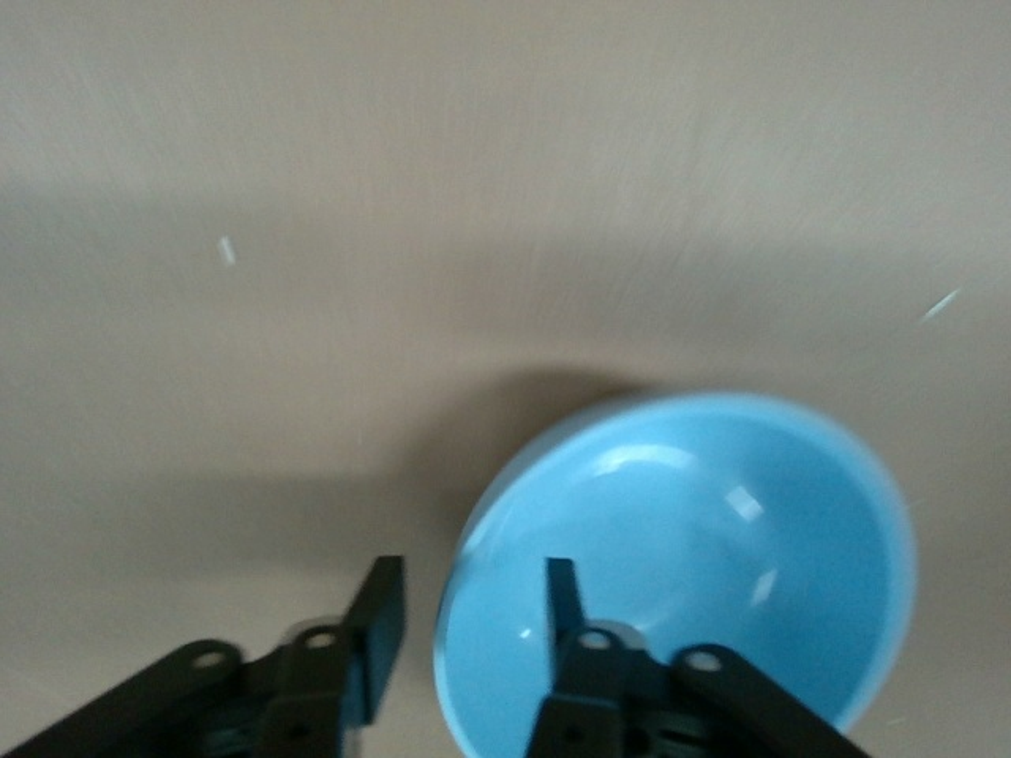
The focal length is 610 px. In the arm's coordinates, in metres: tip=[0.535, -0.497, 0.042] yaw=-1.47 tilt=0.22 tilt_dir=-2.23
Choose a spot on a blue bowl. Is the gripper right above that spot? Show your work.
Blue bowl: pixel (735, 521)
Spot straight below the gripper: (472, 617)
Error right in the picture ≈ 0.087 m
Error up in the picture ≈ 0.009 m
Picture right, in the arm's axes = (cos(yaw), sin(yaw)) = (cos(-1.47), sin(-1.47)) = (0.101, -0.995)
Picture up, in the arm's axes = (-sin(yaw), cos(yaw)) = (0.995, 0.101)
Move = error right × picture right + error up × picture up = 0.087 × (0.101, -0.995) + 0.009 × (0.995, 0.101) = (0.018, -0.086) m
Target = tip + move = (0.535, -0.497) + (0.018, -0.086) = (0.553, -0.583) m
Length of the move = √(0.018² + (-0.086)²) = 0.088 m
Lined up (within 0.02 m)? 0.088 ≥ 0.02, so no
